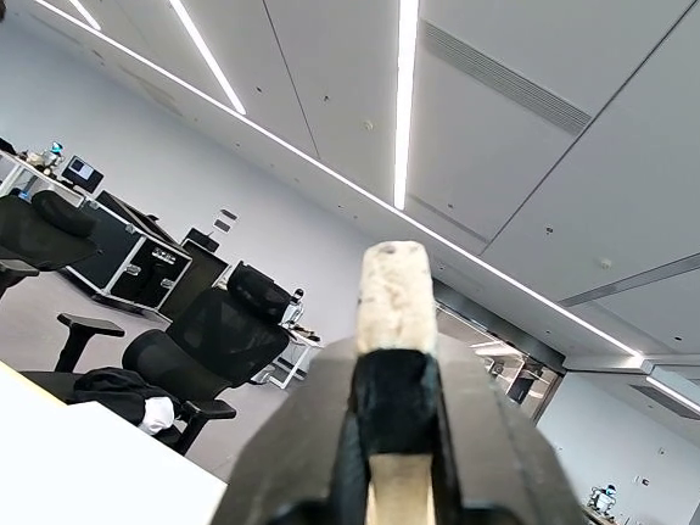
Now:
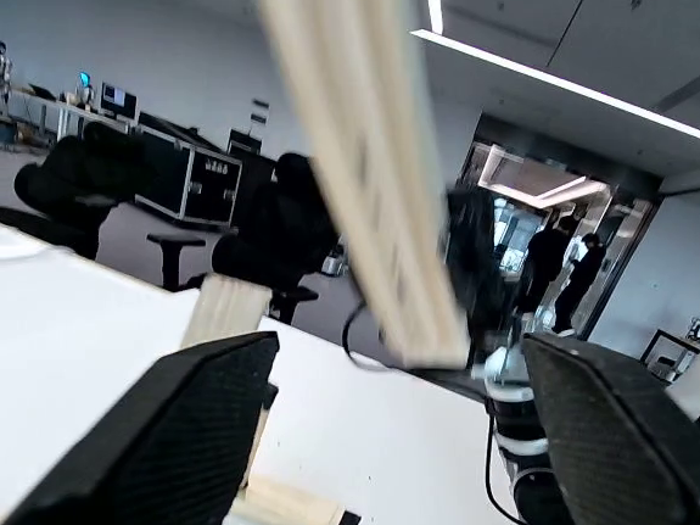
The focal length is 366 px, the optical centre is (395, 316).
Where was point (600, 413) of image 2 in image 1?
on the gripper
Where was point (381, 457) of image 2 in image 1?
out of view
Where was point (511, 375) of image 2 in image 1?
out of view
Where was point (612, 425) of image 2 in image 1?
on the gripper
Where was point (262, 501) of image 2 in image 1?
out of view
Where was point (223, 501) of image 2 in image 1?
on the gripper
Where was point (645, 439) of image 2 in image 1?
on the gripper
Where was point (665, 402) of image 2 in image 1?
on the gripper
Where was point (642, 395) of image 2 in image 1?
on the gripper
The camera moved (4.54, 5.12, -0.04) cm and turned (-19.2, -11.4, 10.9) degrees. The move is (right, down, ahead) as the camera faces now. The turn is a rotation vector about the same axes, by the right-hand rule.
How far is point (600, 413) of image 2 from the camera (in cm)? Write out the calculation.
Match in image 1: it moves with the camera, so can't triangulate
Depth by eye ≈ 6.2 cm
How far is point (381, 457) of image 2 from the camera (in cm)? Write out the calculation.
Match in image 1: out of view, so can't triangulate
Depth by eye ≈ 49.4 cm
